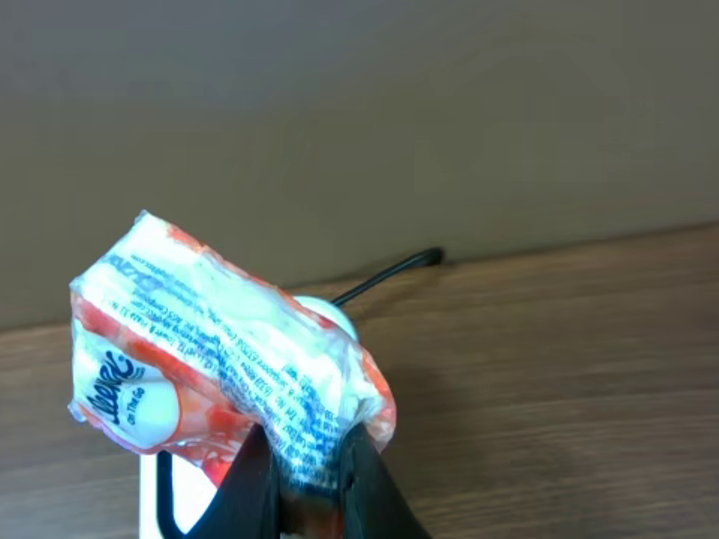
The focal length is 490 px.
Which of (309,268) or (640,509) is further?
(309,268)

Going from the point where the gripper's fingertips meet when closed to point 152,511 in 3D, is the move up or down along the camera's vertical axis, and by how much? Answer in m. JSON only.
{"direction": "down", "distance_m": 0.055}

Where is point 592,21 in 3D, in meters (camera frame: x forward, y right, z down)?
(0.223, 0.102, -0.110)

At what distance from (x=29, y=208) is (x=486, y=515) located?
0.895ft

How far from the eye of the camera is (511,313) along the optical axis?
1.015 feet

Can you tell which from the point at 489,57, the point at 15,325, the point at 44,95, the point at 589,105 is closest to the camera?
the point at 44,95

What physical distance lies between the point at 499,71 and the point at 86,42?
0.18m

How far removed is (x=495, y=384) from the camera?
278mm

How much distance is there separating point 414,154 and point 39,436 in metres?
0.26

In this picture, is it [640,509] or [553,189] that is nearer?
[640,509]

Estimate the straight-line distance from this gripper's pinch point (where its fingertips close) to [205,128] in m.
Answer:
0.18

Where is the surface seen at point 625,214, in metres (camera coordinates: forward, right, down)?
(0.327, 0.170, -0.035)

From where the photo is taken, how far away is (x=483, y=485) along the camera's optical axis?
0.24 meters

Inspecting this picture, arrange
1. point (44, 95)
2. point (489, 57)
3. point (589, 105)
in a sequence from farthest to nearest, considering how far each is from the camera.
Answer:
point (589, 105) > point (489, 57) > point (44, 95)

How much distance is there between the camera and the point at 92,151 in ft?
0.72

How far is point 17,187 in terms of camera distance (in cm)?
22.5

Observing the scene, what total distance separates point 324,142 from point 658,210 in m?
0.23

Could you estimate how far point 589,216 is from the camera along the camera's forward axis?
0.32 meters

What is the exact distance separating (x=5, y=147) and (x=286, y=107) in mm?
132

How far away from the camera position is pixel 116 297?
3.34 inches

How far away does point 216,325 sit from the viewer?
86mm

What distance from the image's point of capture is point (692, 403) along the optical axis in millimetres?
269

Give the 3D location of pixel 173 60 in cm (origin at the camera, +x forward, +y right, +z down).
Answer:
(19.8, -7.9, -8.8)

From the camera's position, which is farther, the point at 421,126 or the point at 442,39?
the point at 421,126

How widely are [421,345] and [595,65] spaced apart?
0.17 m

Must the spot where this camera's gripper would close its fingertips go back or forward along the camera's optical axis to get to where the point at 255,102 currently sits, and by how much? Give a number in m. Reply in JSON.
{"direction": "forward", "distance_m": 0.125}

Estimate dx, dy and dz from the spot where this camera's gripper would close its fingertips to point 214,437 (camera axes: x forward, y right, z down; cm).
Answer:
(0.4, -2.1, 0.0)
